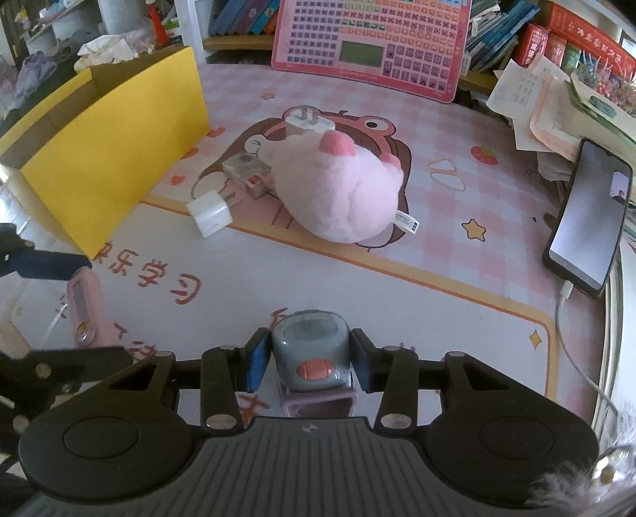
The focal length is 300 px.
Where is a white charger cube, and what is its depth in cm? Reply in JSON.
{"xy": [210, 212], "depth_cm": 22.2}
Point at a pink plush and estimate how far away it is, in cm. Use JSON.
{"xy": [341, 191], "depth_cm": 17.3}
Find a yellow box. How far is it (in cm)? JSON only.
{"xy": [104, 137], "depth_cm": 19.5}
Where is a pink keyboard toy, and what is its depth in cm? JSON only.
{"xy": [407, 45], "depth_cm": 34.9}
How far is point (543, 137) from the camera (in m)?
0.221
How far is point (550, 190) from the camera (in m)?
0.275
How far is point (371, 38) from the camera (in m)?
0.362
